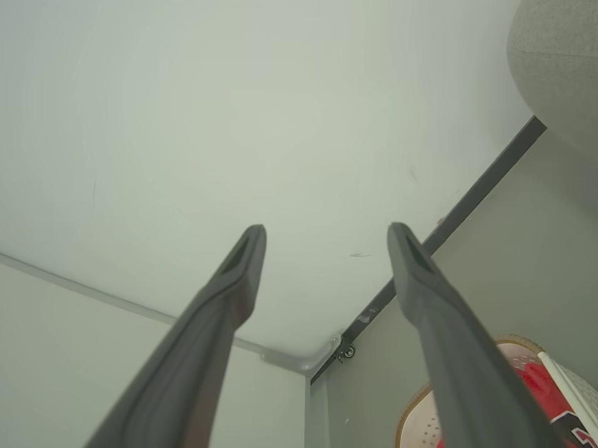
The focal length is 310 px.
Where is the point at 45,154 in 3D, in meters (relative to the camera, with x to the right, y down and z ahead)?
(-0.607, -0.168, 0.771)

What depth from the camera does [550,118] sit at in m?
0.369

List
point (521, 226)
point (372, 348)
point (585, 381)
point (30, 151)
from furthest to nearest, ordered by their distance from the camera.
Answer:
point (372, 348)
point (30, 151)
point (521, 226)
point (585, 381)

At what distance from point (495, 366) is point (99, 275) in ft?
3.677

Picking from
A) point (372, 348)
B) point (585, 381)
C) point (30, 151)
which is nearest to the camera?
point (585, 381)

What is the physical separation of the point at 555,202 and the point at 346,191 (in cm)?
42.6

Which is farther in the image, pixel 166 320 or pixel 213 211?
pixel 166 320

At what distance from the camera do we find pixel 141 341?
3.070 ft

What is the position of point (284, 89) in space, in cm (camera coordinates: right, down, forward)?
(-2.6, -27.5, 66.1)

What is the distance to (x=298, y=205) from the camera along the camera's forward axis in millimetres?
795

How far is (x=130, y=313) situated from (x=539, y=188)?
116.1cm

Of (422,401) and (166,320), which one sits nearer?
(422,401)

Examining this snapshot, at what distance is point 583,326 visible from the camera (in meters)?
0.441

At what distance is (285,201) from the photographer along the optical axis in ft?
2.606

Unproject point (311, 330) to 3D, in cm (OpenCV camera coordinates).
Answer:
(4.5, 36.1, 103.4)

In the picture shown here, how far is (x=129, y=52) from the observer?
0.638 metres

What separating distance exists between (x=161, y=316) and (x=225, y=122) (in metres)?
0.686

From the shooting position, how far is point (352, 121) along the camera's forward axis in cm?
68.1

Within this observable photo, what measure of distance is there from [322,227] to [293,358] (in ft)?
1.826

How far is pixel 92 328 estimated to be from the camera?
909 millimetres

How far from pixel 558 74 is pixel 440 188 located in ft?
1.540

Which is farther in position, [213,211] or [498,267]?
[213,211]

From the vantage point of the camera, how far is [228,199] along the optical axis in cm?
80.5
